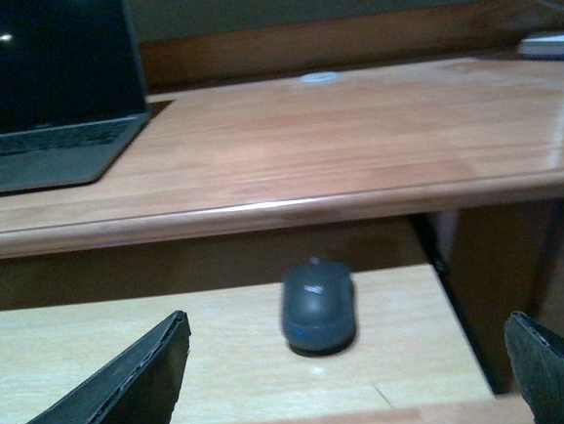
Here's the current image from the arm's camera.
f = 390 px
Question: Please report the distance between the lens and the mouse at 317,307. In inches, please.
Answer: The camera sees the mouse at 317,307 at a depth of 10.7 inches.

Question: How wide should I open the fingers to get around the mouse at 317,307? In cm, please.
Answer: A gripper closing on the mouse at 317,307 needs an opening of about 5.4 centimetres.

